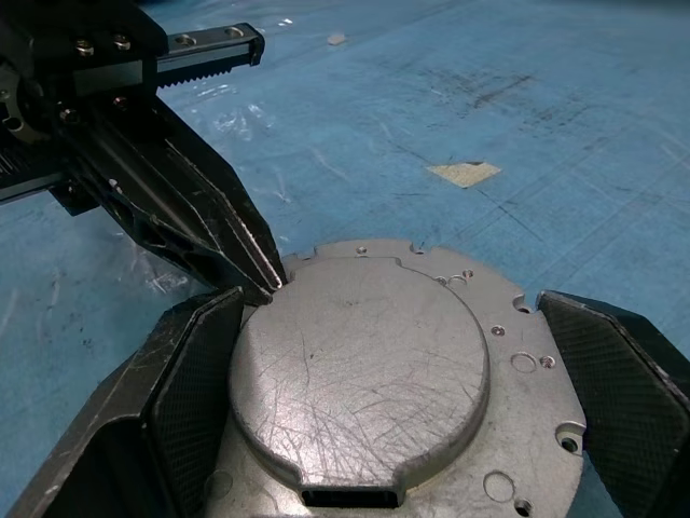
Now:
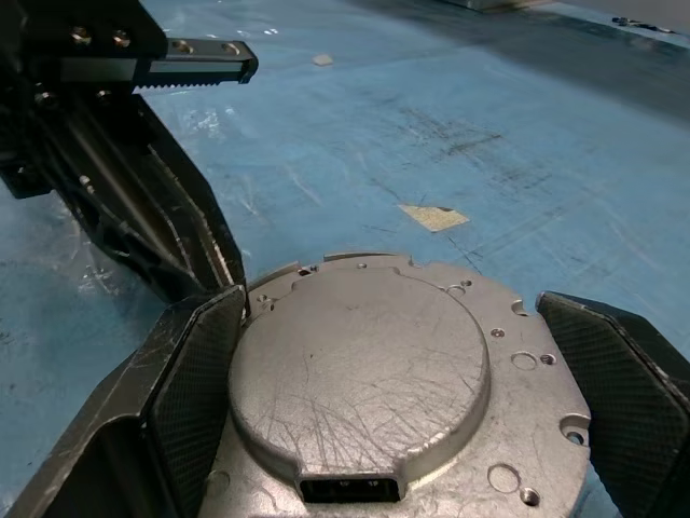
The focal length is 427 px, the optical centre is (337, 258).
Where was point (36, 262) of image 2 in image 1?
[103, 277]
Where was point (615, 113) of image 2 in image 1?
[662, 24]
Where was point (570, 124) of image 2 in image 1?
[608, 48]
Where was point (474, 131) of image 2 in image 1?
[501, 77]
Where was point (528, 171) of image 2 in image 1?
[563, 107]
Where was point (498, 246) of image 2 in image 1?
[535, 190]
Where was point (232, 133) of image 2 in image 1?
[258, 128]
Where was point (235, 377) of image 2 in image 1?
on the gripper
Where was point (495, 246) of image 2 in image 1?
[531, 191]
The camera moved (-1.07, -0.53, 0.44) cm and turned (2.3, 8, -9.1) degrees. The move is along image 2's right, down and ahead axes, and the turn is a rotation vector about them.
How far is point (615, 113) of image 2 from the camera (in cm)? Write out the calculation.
In image 1: (662, 24)
Lens distortion: small
With the camera's turn undone = (662, 24) rotated by (-2.3, -8, 9.1) degrees = (599, 109)
Parallax in x = 599 - 615 = -16 px
Pixels from centre = 599 - 337 = 262 px
Depth = (focal length × move right - pixels from centre × move ahead) / parallax = (427 × (-1.07) - 262 × 0.44) / (-16) = (-456.89 - 115.28) / (-16) = -572.17 / (-16) = 35.8 cm
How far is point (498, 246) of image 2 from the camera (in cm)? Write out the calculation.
In image 1: (535, 190)
Lens distortion: small
With the camera's turn undone = (535, 190) rotated by (-2.3, -8, 9.1) degrees = (472, 236)
Parallax in x = 472 - 498 = -26 px
Pixels from centre = 472 - 337 = 135 px
Depth = (focal length × move right - pixels from centre × move ahead) / parallax = (427 × (-1.07) - 135 × 0.44) / (-26) = (-456.89 - 59.4) / (-26) = -516.29 / (-26) = 19.9 cm
